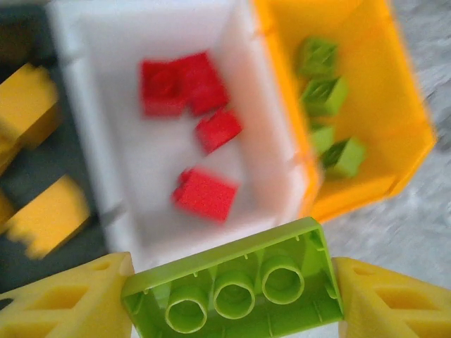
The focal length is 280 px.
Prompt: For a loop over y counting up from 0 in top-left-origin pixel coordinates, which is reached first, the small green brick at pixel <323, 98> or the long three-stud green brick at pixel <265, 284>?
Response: The small green brick

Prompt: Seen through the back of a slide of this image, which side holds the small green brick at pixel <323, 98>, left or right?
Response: Left

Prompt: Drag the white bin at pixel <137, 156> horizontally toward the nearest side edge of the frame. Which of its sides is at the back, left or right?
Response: Right

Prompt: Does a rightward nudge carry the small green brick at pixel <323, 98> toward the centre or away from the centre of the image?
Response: Away from the centre

